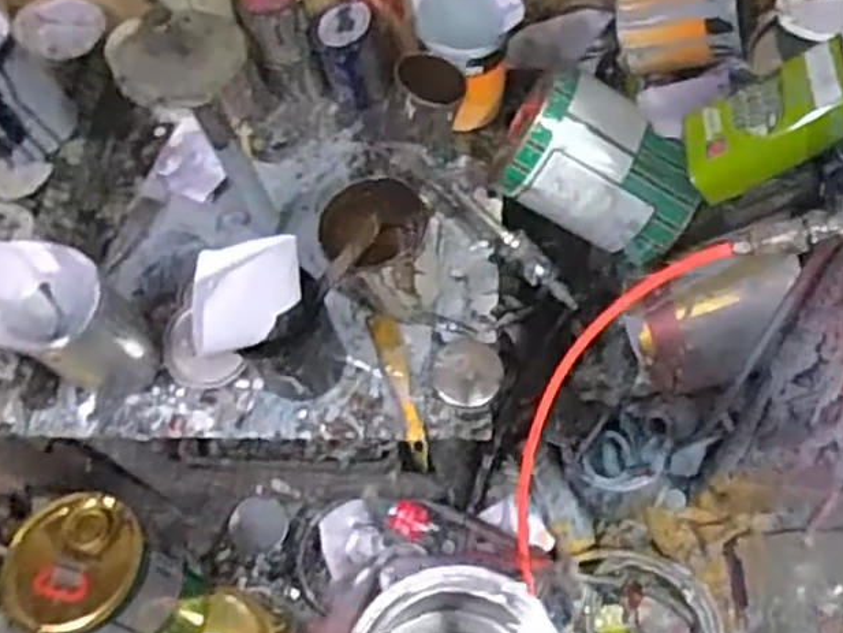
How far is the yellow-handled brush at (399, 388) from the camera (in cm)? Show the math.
Edges: (377, 312), (428, 468)
Actual size parallel to the image plane: about 17.6 cm
Size in the image = sqrt((428 - 377)^2 + (468 - 312)^2) = 164 px
Focal length: about 880 px
Depth = focal length * actual size / size in the image = 880 * 17.6 / 164 = 94.4 cm
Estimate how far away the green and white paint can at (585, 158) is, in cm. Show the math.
Edges: (516, 118), (694, 217)
Actual size parallel to the image plane: about 24.3 cm
Size in the image = sqrt((694 - 516)^2 + (217 - 118)^2) = 204 px
Depth = focal length * actual size / size in the image = 880 * 24.3 / 204 = 104.8 cm
